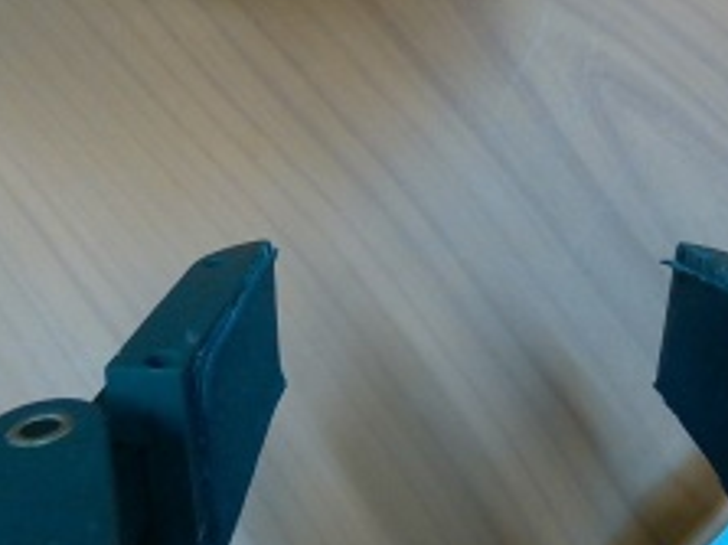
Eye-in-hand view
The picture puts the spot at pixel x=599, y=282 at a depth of 12.8 centimeters.
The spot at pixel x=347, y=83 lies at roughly 14.3 centimeters from the camera.
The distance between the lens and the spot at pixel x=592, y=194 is 13.3 centimeters.
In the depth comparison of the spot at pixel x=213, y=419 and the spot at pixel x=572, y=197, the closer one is the spot at pixel x=213, y=419.
